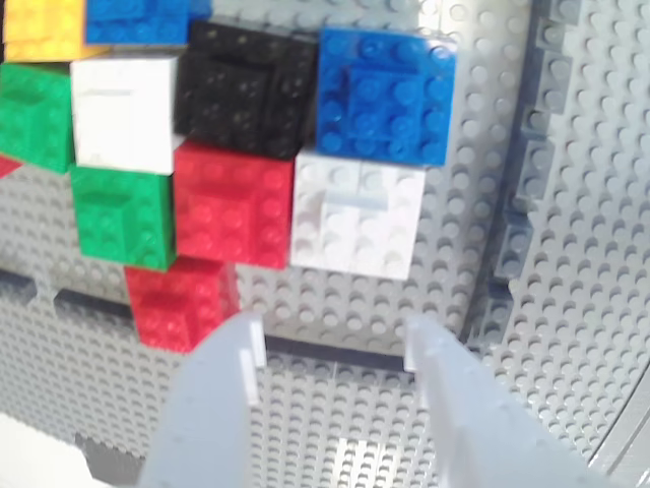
- distance pixel (324, 241) to the just-placed white brick located at (359, 220): 1 centimetre.
- camera range to the just-placed white brick located at (359, 220): 13 centimetres.
- pixel (324, 241) depth estimate: 14 centimetres.
- sensor-to-pixel (280, 202) distance: 14 centimetres.
